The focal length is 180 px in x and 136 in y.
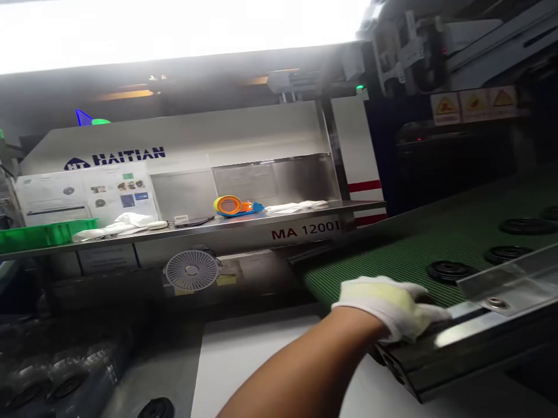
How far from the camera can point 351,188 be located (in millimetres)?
782

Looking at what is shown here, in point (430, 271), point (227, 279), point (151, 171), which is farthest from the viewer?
point (227, 279)

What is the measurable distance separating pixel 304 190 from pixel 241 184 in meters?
0.24

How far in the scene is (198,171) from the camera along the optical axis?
1.954 feet

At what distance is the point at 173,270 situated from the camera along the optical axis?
0.47 metres

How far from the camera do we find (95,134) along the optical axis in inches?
20.69

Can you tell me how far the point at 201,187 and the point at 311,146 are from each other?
18.18 inches

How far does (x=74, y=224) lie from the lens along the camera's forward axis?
0.41 meters

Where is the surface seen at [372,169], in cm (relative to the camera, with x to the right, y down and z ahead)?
(37.1, -22.1, 87.1)

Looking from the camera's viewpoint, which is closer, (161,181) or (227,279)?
(161,181)

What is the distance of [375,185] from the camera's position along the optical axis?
34.67 inches

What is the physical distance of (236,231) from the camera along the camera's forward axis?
73.3 centimetres

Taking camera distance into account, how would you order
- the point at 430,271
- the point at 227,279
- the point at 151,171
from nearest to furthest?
the point at 430,271 < the point at 151,171 < the point at 227,279

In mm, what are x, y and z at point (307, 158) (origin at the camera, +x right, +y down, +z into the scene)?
(99, -250, 721)

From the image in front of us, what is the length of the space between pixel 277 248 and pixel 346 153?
549 millimetres

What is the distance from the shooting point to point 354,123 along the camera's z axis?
79.9 cm

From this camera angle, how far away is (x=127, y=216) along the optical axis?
494mm

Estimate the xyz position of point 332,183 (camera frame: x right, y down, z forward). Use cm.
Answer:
(19.0, -12.5, 74.6)

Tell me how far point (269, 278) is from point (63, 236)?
66.5cm

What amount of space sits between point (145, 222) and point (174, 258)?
179mm

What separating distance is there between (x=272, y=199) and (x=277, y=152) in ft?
0.78

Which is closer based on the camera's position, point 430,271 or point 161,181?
point 430,271
